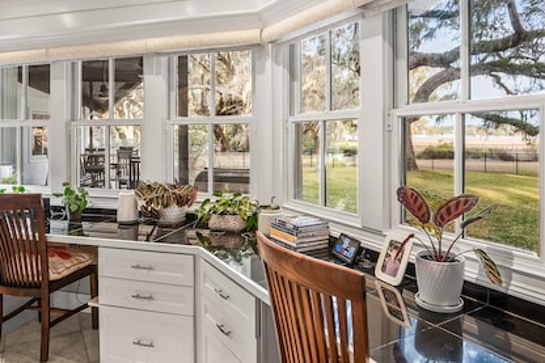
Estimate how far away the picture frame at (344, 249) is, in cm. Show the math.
Endpoints: (331, 238), (361, 253)
Real span ≈ 15.4 cm
Apparent span = √((361 - 331)² + (253 - 238)²) = 34 px
Focal length ≈ 420 px
Depth = focal length × real span / apparent span = 420 × 15.4 / 34 = 190.2 cm
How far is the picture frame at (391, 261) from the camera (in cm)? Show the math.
Endpoints: (402, 230), (385, 283)
Real span ≈ 22.8 cm
Apparent span = √((402 - 385)² + (283 - 230)²) = 56 px
Depth = focal length × real span / apparent span = 420 × 22.8 / 56 = 171.0 cm
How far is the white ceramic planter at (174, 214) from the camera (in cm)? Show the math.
Endpoints: (159, 211), (187, 211)
Real span ≈ 18.7 cm
Apparent span = 187 - 159 = 28 px
Depth = focal length × real span / apparent span = 420 × 18.7 / 28 = 280.5 cm
